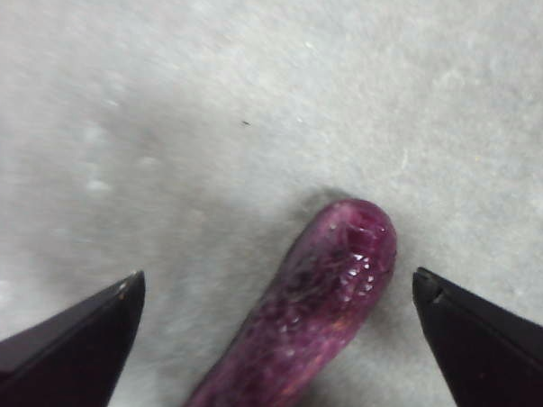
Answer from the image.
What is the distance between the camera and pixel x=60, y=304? 22.6 cm
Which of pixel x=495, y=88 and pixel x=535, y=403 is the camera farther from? pixel x=495, y=88
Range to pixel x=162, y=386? 20.3 cm
